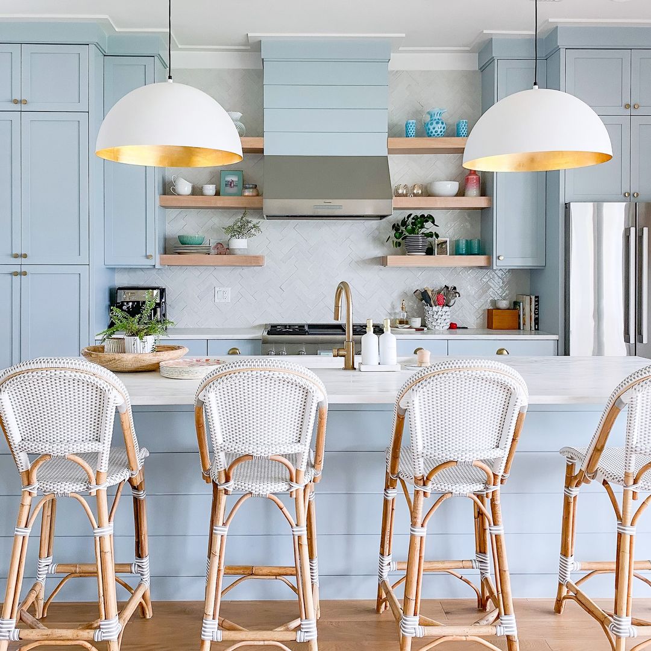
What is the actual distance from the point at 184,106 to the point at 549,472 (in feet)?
6.02

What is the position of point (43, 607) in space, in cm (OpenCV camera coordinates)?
(-100, 100, 232)

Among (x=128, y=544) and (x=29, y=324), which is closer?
(x=128, y=544)

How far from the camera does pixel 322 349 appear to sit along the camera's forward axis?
414 centimetres

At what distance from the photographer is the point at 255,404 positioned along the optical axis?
1836 mm

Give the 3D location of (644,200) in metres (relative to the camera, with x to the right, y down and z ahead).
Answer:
(2.00, -0.78, 4.12)

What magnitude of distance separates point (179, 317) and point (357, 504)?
8.81 feet

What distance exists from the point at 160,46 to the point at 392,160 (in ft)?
5.77

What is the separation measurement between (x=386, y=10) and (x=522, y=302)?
2133mm

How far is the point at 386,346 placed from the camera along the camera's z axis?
8.63 ft

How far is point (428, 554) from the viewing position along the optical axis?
2506 millimetres

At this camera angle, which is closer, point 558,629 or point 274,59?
point 558,629

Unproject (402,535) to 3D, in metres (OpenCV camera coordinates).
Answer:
(0.29, 0.79, 2.48)

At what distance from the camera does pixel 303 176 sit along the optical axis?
4.30 metres

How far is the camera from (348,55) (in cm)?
434

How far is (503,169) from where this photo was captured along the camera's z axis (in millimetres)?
2574

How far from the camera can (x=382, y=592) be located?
2.38 m

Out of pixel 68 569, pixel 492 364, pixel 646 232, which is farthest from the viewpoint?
pixel 646 232

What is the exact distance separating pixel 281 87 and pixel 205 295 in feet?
5.04

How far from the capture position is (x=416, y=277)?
4.82 m

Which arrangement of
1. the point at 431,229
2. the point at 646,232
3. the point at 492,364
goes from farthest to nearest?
the point at 431,229 > the point at 646,232 > the point at 492,364

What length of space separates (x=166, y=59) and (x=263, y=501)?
11.1ft
